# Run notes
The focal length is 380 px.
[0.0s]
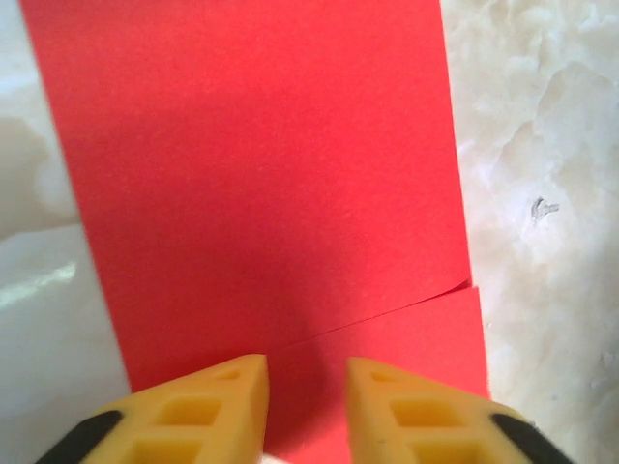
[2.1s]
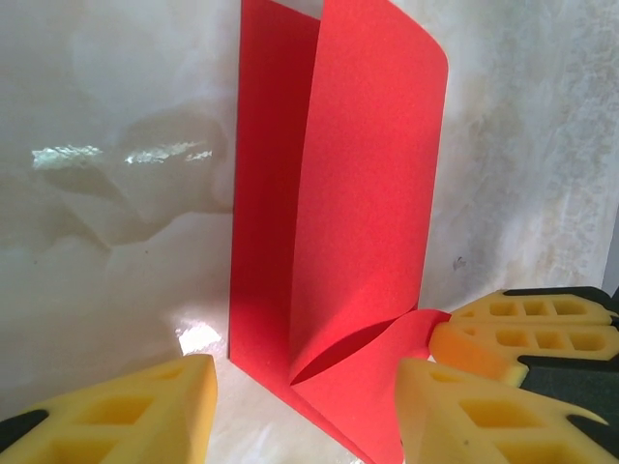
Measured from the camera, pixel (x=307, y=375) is 101mm away.
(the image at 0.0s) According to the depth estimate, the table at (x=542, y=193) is 133mm from the camera.
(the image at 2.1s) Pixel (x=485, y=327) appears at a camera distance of 138mm.
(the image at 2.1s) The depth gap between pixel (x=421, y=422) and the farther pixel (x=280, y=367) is 24mm.
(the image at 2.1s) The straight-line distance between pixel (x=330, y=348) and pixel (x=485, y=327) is 67mm.
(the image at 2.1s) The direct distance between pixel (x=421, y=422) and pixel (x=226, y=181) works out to 70mm.
